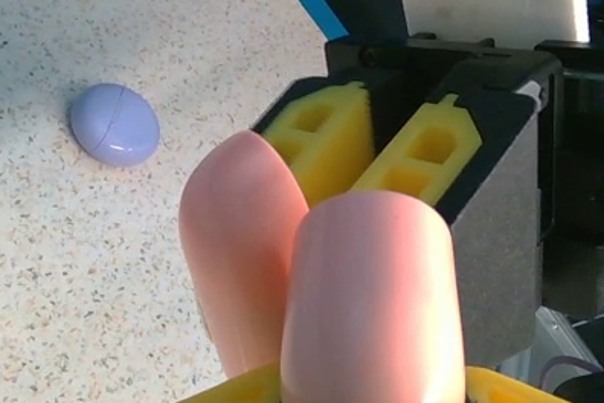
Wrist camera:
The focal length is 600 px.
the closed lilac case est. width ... 0.048 metres
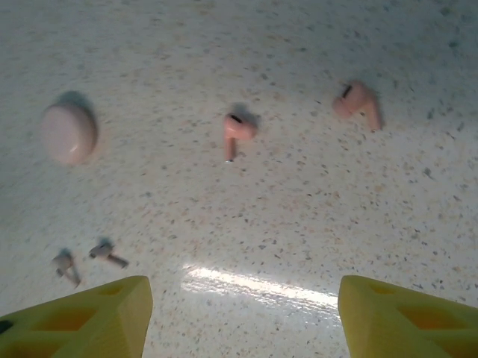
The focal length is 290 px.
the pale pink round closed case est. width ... 0.044 metres
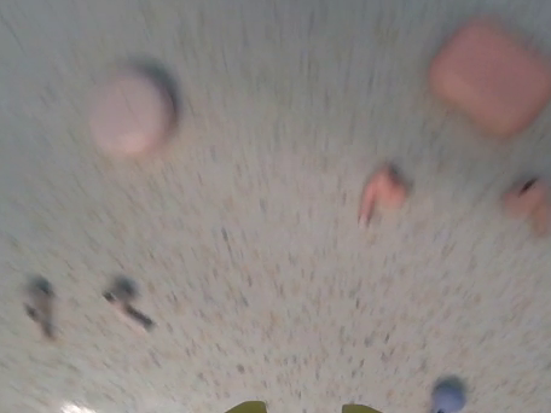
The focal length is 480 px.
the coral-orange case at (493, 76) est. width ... 0.058 metres
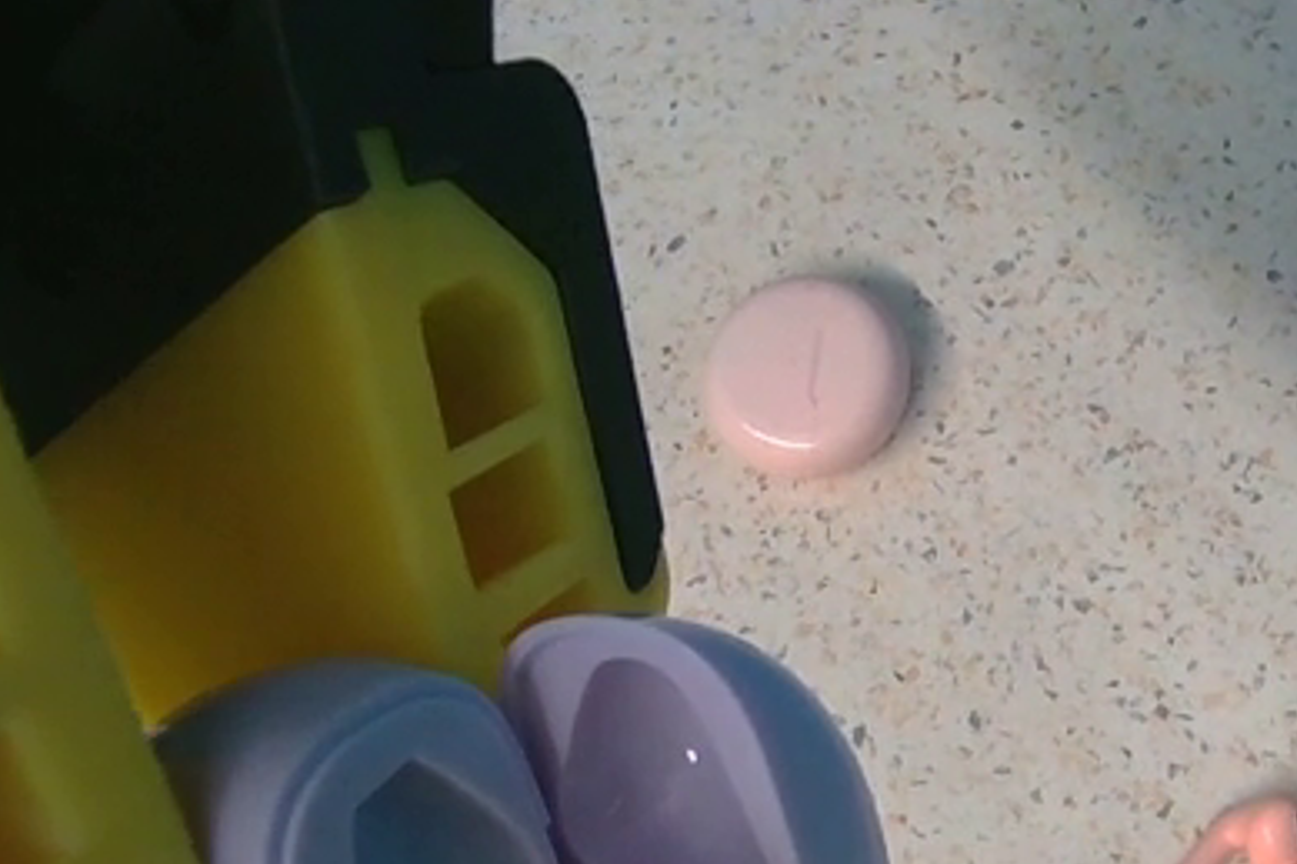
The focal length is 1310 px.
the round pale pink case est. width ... 0.049 metres
